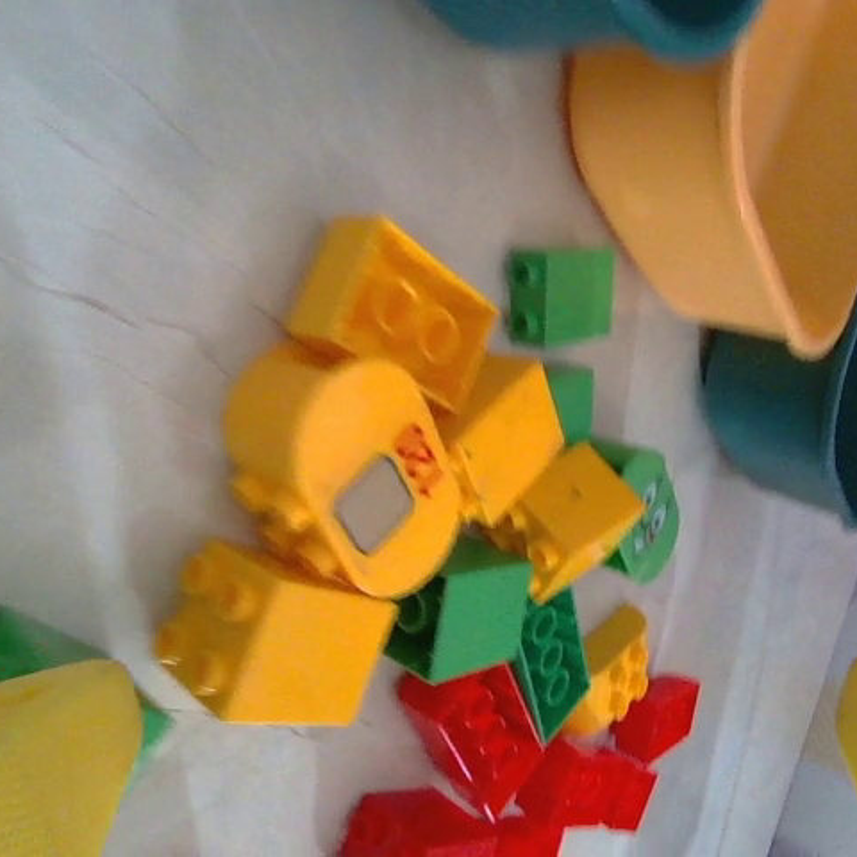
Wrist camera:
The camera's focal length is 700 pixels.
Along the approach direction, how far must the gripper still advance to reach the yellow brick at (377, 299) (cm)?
9.4 centimetres
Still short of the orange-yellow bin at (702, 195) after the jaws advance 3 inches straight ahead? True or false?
True
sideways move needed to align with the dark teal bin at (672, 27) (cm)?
Right 4.0 centimetres
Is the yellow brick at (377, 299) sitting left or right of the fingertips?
Left
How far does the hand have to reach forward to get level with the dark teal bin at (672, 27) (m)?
0.103 metres
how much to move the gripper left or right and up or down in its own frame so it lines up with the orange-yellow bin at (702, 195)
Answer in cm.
Right 6.5 centimetres, up 4.4 centimetres
